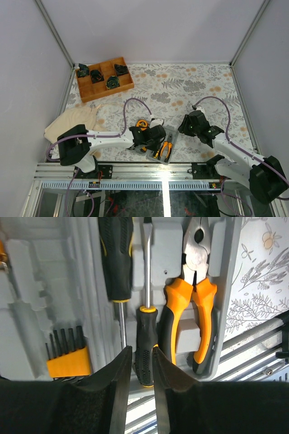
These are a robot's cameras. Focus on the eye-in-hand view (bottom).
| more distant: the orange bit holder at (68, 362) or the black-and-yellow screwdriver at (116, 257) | the orange bit holder |
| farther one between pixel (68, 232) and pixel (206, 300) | pixel (206, 300) |
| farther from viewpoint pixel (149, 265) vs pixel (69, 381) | pixel (69, 381) |
